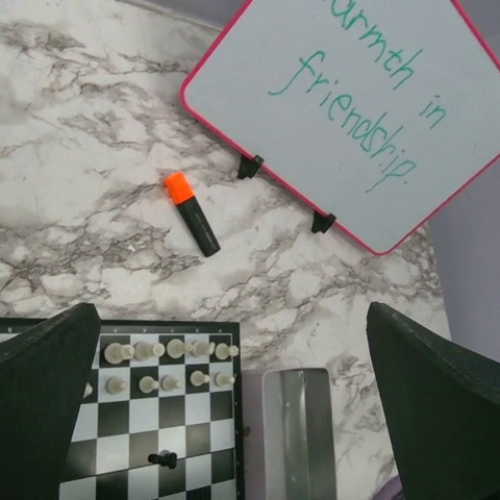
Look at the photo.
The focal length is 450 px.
<question>In the approach direction, what's the distance between the fingertips and the small black pawn seen at column 167, row 458, in mm? A rough figure will do. Reply in plain English.</question>
<answer>Roughly 53 millimetres ahead of the tips.</answer>
<question>Give the lateral move that would center the gripper on the small black pawn seen at column 167, row 458. [mm] A rough figure will do. Reply in plain English.</question>
<answer>It's 79 millimetres left.</answer>
<question>Is the orange-capped black marker seen at column 182, row 197 left or right of the robot hand? Reply in plain English.</question>
<answer>Left, as far as I can tell.</answer>
<question>how far ahead along the gripper direction is the orange-capped black marker seen at column 182, row 197
[mm] A rough figure will do. Reply in plain English.</question>
<answer>I'd say 309 millimetres.</answer>
